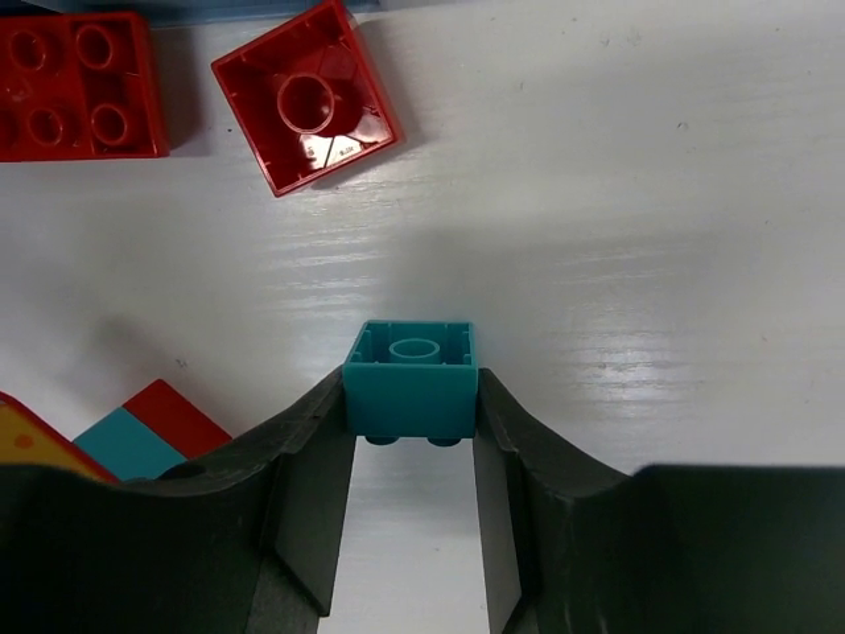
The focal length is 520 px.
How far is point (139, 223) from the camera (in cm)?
14.7
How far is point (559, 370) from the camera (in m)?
0.151
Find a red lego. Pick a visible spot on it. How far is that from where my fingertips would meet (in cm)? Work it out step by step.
Where the fingertips would meet: pixel (413, 379), depth ~ 14.9 cm
Red lego: pixel (300, 86), depth ~ 11.5 cm
Forward = object depth - fingertip depth = 11.5 - 14.9 = -3.4 cm
Right of the fingertips ~ -2.4 cm
Down from the fingertips ~ -7.0 cm
Total distance = sqrt(forward**2 + right**2 + down**2) = sqrt((-3.4)**2 + (-2.4)**2 + (-7.0)**2) = 8.1 cm
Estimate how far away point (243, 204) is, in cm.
14.3
